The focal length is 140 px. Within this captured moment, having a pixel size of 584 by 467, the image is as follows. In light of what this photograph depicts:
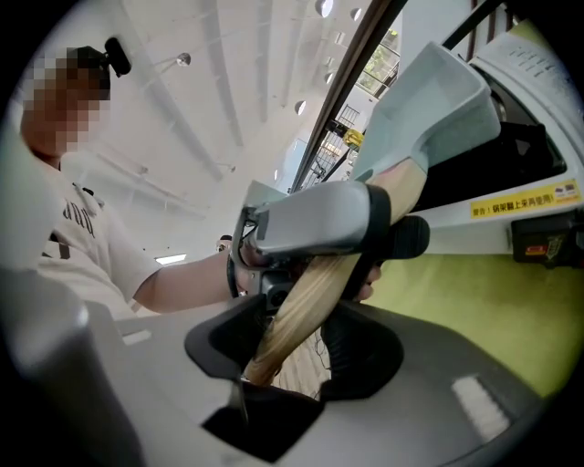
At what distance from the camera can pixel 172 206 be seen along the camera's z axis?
2.730 metres

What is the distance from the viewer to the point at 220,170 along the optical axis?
407.5 cm

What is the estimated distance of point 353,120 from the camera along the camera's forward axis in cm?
500.1

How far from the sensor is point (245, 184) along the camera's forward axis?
4565mm

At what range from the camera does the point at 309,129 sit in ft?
17.018

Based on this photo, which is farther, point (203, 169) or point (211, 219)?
point (211, 219)

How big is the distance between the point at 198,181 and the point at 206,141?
114.2cm

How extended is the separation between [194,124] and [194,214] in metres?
2.606

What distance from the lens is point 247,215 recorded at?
0.141 m

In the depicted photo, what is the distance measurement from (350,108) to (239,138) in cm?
512.4

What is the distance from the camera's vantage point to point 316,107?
4.927 metres

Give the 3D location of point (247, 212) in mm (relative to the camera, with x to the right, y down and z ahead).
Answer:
(-50, -18, 140)

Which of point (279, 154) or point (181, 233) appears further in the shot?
point (279, 154)

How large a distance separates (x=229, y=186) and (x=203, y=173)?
1.073 m

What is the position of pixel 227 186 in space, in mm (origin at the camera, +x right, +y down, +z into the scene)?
(-2335, -1465, 4365)

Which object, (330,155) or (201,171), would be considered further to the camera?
(330,155)

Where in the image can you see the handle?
[306, 300]

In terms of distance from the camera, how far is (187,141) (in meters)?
2.339
